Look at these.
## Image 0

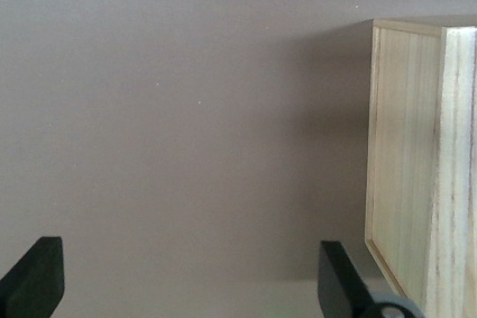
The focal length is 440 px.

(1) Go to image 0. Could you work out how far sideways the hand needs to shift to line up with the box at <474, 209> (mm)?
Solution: 270 mm right.
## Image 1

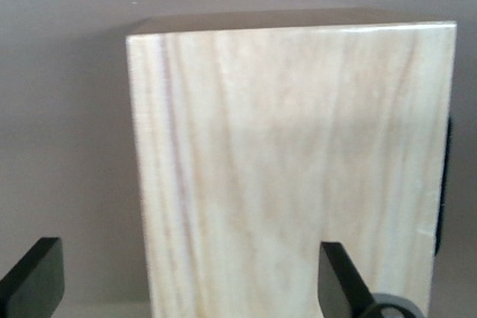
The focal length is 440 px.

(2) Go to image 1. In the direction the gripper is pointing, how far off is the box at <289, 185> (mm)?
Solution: Roughly 204 mm.
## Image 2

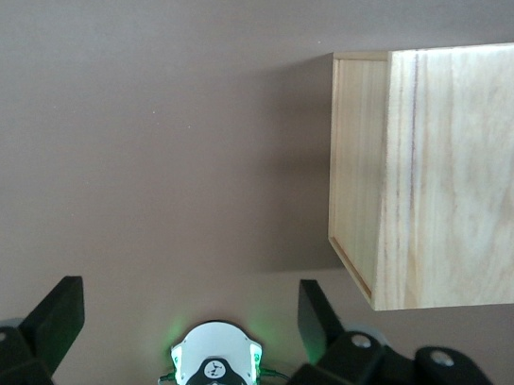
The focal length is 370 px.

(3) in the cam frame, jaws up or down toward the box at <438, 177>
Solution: Up.
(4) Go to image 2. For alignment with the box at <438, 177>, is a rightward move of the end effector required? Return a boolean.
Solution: True
